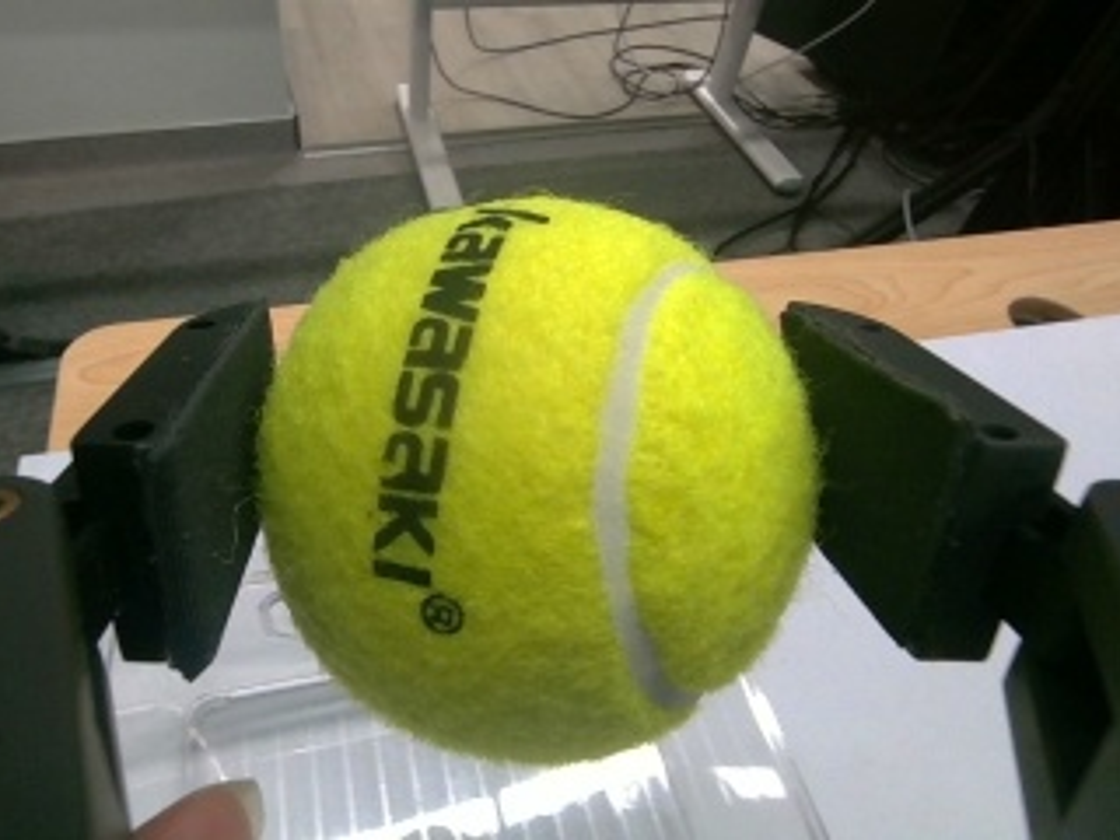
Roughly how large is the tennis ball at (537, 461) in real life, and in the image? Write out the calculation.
Real size ≈ 6.6 cm
Opposite edges: (537, 197), (537, 761)
Size in pixels = 761 − 197 = 564 px
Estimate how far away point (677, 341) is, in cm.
8.1
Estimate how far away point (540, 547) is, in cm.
7.6
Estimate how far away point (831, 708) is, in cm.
26.4
